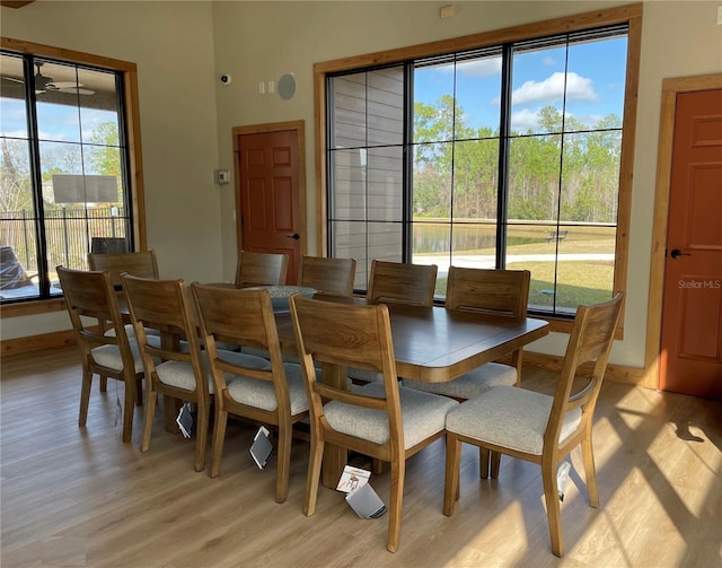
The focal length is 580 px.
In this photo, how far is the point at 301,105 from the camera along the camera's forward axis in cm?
566

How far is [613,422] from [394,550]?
1.84 meters

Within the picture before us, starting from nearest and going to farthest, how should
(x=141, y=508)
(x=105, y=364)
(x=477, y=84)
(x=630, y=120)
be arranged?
1. (x=141, y=508)
2. (x=105, y=364)
3. (x=630, y=120)
4. (x=477, y=84)

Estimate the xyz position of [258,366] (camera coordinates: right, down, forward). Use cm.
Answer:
(-49, 39, 277)

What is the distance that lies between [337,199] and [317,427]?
3714mm

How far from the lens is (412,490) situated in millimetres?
2551

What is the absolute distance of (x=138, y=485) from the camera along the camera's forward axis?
2617mm

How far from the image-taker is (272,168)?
6.00 metres

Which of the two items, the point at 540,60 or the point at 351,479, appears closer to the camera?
the point at 351,479

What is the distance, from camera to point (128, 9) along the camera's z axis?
216 inches

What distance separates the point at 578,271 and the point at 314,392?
280 centimetres

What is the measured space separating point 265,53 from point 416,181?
215 cm

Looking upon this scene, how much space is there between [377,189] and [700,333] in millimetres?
2887

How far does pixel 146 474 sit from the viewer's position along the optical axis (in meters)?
2.71

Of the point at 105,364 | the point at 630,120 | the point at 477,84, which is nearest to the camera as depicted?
the point at 105,364

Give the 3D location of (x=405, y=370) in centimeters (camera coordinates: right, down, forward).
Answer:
(16, 31, 204)

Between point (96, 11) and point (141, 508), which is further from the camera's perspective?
point (96, 11)

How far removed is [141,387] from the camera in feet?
12.4

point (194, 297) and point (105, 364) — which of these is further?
point (105, 364)

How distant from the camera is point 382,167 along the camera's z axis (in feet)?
17.6

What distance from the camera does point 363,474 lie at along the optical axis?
2.27 metres

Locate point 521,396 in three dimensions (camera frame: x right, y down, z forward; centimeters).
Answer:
(65, 46, 237)

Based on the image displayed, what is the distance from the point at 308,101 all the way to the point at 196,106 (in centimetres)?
135
